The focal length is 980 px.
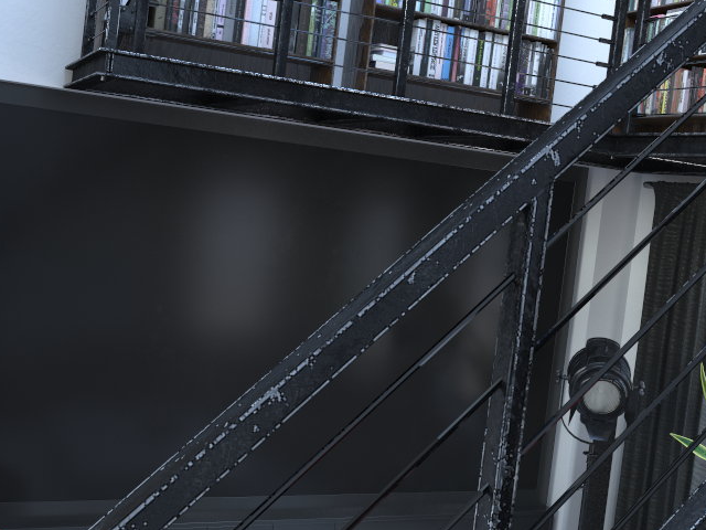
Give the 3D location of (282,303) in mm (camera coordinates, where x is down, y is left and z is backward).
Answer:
(187, 346, -4863)

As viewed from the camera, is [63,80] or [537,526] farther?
[63,80]

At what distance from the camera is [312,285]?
16.1 ft

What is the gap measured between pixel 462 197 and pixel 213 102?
1.49 metres

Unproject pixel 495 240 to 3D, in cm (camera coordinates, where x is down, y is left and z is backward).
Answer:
(-14, -78, -531)

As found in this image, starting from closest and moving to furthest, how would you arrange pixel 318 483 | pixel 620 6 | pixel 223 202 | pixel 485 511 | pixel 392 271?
pixel 392 271, pixel 485 511, pixel 620 6, pixel 223 202, pixel 318 483

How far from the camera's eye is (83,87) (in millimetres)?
4070

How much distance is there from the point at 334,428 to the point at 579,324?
5.07 feet

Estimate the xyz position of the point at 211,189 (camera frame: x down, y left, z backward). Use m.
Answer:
(-0.36, 0.67, -4.66)

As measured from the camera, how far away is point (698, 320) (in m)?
4.90

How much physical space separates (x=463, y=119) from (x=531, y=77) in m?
1.04

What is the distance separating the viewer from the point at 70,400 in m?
4.51

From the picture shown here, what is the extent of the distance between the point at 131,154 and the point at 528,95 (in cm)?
196

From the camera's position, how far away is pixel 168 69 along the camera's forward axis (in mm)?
3485

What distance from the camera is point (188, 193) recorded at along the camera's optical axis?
4.61m

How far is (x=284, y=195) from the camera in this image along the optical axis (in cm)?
480

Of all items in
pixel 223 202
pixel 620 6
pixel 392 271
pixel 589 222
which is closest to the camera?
pixel 392 271

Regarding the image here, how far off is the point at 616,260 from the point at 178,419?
2564 mm

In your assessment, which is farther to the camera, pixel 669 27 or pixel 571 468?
pixel 571 468

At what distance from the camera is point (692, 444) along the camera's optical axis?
1.05 meters

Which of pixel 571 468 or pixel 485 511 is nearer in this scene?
pixel 485 511

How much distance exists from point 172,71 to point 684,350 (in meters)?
2.95

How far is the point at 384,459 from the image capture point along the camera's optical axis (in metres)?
5.19
